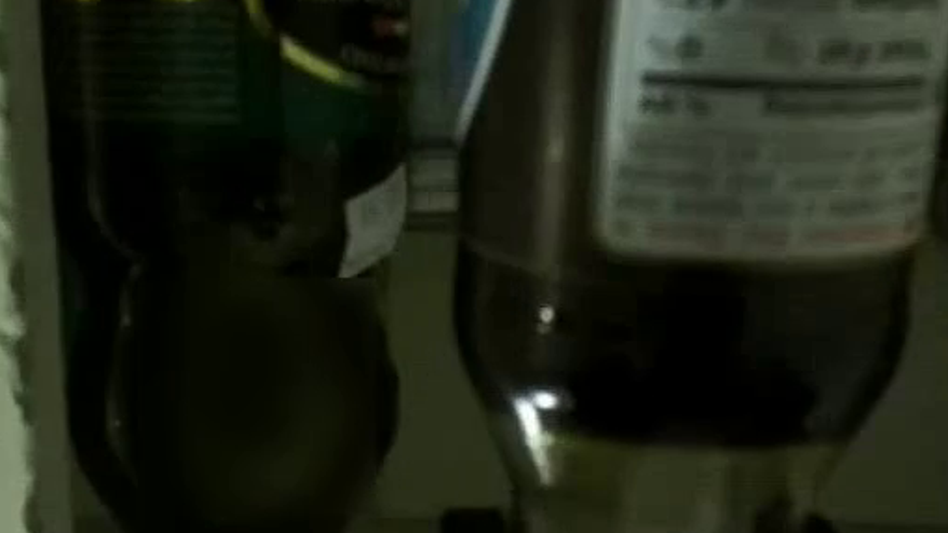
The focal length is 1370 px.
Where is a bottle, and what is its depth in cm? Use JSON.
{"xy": [704, 88], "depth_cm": 12.1}
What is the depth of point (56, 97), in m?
0.227
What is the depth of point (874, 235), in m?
0.130
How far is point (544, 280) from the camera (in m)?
0.133
